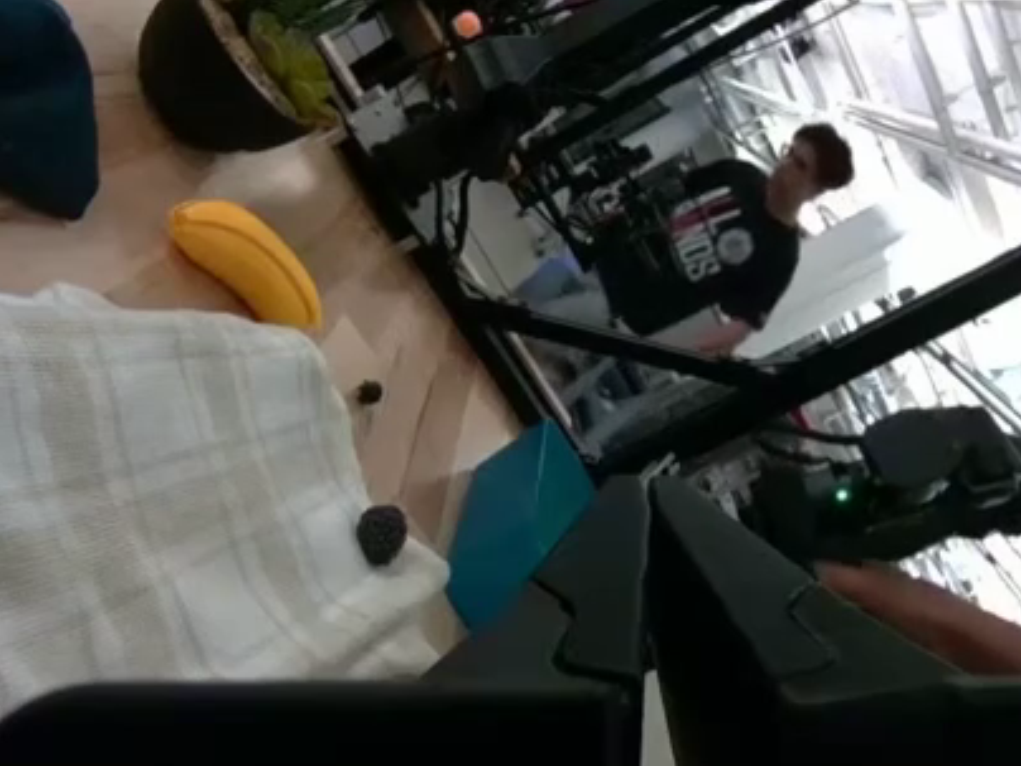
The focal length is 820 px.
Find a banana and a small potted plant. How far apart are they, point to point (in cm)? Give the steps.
Banana: at (228, 241), depth ≈ 40.2 cm
Small potted plant: at (233, 66), depth ≈ 43.0 cm
Gap in the image plane ≈ 9.7 cm
Depth gap = 43.0 - 40.2 = 2.8 cm
Straight-line distance = sqrt(gap in the image plane^2 + depth gap^2) = sqrt(9.7^2 + 2.8^2) = 10.1 cm
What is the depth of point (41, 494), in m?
0.222
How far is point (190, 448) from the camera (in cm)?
28.8
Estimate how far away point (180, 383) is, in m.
0.292
